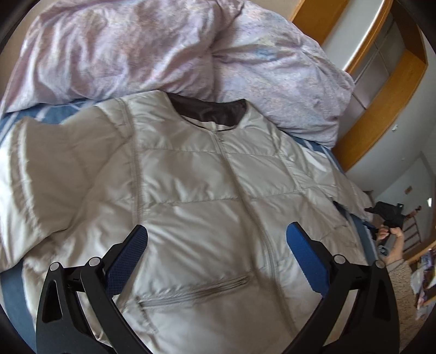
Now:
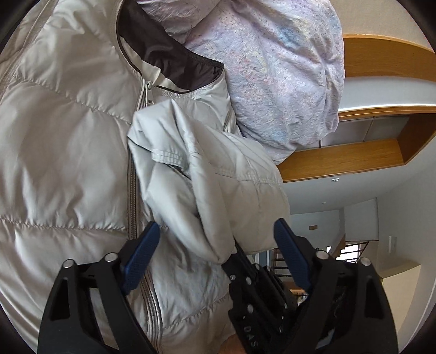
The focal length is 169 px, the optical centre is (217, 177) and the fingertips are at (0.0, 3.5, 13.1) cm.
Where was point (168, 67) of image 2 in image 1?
[217, 118]
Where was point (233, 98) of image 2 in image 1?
[266, 115]
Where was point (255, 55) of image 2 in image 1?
[257, 80]
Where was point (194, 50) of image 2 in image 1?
[223, 101]
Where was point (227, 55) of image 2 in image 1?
[243, 92]
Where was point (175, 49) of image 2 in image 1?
[213, 107]
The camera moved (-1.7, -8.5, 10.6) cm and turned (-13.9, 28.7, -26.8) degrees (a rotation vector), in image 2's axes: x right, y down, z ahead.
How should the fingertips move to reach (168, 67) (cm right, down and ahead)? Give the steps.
Same point in image 1: (217, 118)
Lens distortion: too large to triangulate
Estimated depth ≈ 17.3 cm
Right of the camera ≈ -6.1 cm
Down from the camera ≈ -13.7 cm
From the fingertips = (right, down, depth) - fingertips = (-6.1, -13.7, 17.3) - (0.0, 3.5, 13.1) = (-6.1, -17.2, 4.2) cm
Would closing now pinch that exact spot? no
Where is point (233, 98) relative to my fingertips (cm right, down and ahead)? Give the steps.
Same point in image 1: (266, 115)
Lens distortion: too large to triangulate
Estimated depth ≈ 30.2 cm
Right of the camera ≈ 3.1 cm
Down from the camera ≈ -15.3 cm
From the fingertips = (right, down, depth) - fingertips = (3.1, -15.3, 30.2) - (0.0, 3.5, 13.1) = (3.1, -18.8, 17.1) cm
Would closing now pinch that exact spot? no
